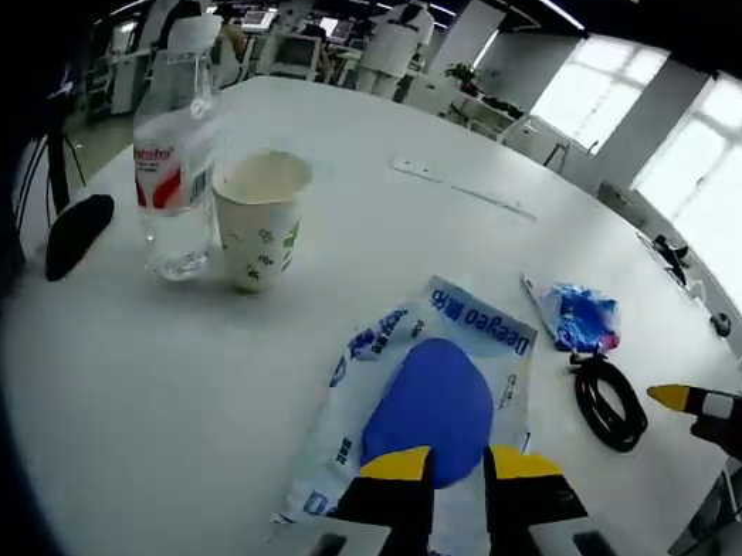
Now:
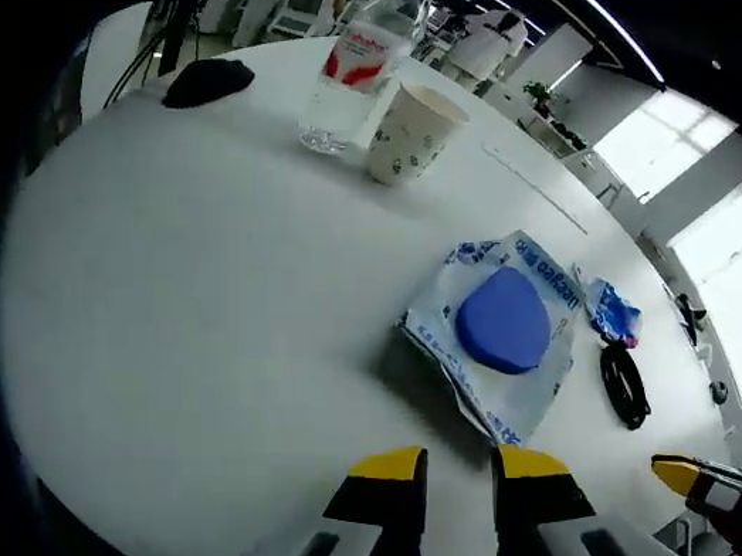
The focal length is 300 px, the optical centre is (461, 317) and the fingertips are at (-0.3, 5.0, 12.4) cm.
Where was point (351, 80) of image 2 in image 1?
[161, 201]
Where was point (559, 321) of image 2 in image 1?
[506, 380]
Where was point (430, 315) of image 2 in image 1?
[322, 473]
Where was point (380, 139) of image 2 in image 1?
[223, 247]
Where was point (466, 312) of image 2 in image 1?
[375, 432]
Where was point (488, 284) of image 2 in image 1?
[401, 376]
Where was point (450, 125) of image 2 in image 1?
[284, 207]
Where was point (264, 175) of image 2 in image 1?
[131, 339]
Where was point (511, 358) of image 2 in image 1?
[444, 466]
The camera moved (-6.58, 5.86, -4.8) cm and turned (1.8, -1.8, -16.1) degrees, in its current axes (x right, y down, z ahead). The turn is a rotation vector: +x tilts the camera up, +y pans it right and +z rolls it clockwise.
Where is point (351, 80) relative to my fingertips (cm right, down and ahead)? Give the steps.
Match in image 1: (161, 201)
Lens distortion: too large to triangulate
Depth by eye ≈ 15.0 cm
Right of the camera ≈ -7.7 cm
Down from the camera ≈ -16.6 cm
Offset = (right, down, depth) - fingertips = (-7.7, -16.6, 15.0) - (-0.3, 5.0, 12.4) = (-7.4, -21.6, 2.6) cm
Between the fingers? no
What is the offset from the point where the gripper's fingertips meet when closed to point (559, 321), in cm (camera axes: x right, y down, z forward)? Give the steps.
Match in image 1: (506, 380)
Lens distortion: small
With the camera's turn undone = (506, 380) rotated by (-1.8, 1.8, 16.1) degrees = (495, 402)
Parallax in y = 402 - 321 = 81 px
Pixels from centre = 402 - 317 = 85 px
Depth = (focal length * move down - pixels from centre * move ahead) / parallax = (300 * 5.86 - 85 * (-4.8)) / 81 = (1758 - (-408)) / 81 = 2166 / 81 = 26.7 cm
Right of the camera ≈ 9.1 cm
Down from the camera ≈ 0.4 cm
Offset = (right, down, depth) - fingertips = (9.1, 0.4, 26.7) - (-0.3, 5.0, 12.4) = (9.4, -4.6, 14.3) cm
Between the fingers? no
